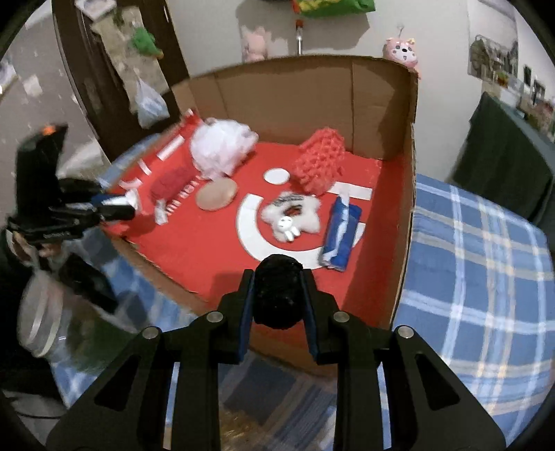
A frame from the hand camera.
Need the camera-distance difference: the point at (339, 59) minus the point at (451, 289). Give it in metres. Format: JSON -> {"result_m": 0.049}
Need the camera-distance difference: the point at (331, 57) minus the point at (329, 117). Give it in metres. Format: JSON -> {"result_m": -0.065}
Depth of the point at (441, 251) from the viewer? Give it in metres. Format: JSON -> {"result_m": 0.163}
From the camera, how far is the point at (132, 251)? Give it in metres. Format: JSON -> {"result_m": 0.205}
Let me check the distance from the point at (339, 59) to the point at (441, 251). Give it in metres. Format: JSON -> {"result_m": 0.235}
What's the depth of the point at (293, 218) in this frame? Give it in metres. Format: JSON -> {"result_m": 0.204}
